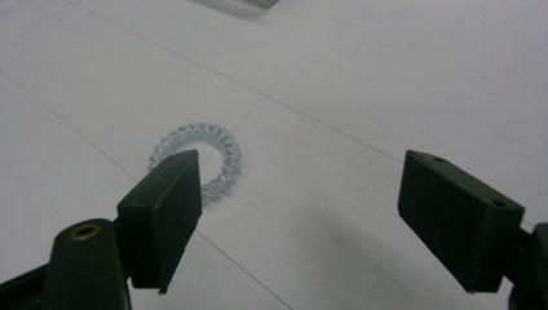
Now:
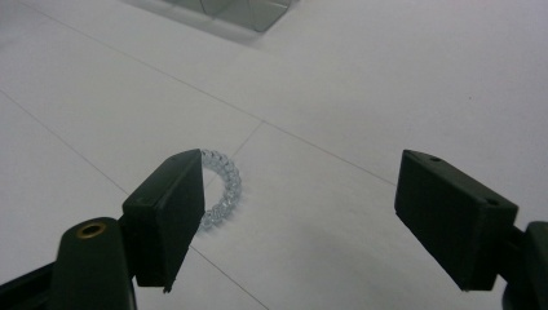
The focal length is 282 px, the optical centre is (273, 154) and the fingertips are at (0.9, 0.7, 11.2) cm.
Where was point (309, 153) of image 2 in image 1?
[313, 129]
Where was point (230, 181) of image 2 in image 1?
[229, 154]
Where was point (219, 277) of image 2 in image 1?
[214, 254]
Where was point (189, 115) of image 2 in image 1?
[189, 89]
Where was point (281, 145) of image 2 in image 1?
[284, 120]
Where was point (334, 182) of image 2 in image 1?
[339, 159]
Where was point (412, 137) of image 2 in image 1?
[424, 115]
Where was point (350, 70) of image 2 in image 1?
[358, 47]
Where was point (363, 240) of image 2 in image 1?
[370, 220]
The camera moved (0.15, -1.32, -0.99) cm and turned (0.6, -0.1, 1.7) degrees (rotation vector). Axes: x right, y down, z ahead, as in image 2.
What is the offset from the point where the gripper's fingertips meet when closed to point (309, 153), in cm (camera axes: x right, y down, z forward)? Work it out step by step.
Same point in image 1: (313, 129)
Lens distortion: small
Corrected for the turn = (313, 129) rotated by (-0.6, 0.1, -1.7) degrees = (313, 131)
Shift in y = 131 - 153 = -22 px
Pixels from centre = 131 - 154 = -23 px
Depth = (focal length × move down - pixels from centre × move ahead) / shift = (282 × (-1.32) - (-23) × (-0.99)) / (-22) = (-372.24 - 22.77) / (-22) = -395.01 / (-22) = 18.0 cm
Right of the camera = (x - centre x) × depth / focal length = (309 - 273) × 18.0 / 282 = 2.3 cm
Down from the camera = (y - centre y) × depth / focal length = (153 - 154) × 18.0 / 282 = -0.1 cm
Offset = (right, down, depth) - fingertips = (2.3, -0.1, 18.0) - (0.9, 0.7, 11.2) = (1.4, -0.8, 6.8) cm
Between the fingers? no
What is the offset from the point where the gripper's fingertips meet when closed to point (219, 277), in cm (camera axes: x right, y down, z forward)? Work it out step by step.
Same point in image 1: (214, 254)
Lens distortion: small
Corrected for the turn = (214, 254) rotated by (-0.6, 0.1, -1.7) degrees = (217, 259)
Shift in y = 259 - 277 = -18 px
Pixels from centre = 259 - 154 = 105 px
Depth = (focal length × move down - pixels from centre × move ahead) / shift = (282 × (-1.32) - 105 × (-0.99)) / (-18) = (-372.24 - (-103.95)) / (-18) = -268.29 / (-18) = 14.9 cm
Right of the camera = (x - centre x) × depth / focal length = (219 - 273) × 14.9 / 282 = -2.9 cm
Down from the camera = (y - centre y) × depth / focal length = (277 - 154) × 14.9 / 282 = 6.5 cm
Offset = (right, down, depth) - fingertips = (-2.9, 6.5, 14.9) - (0.9, 0.7, 11.2) = (-3.8, 5.8, 3.7) cm
Between the fingers? no
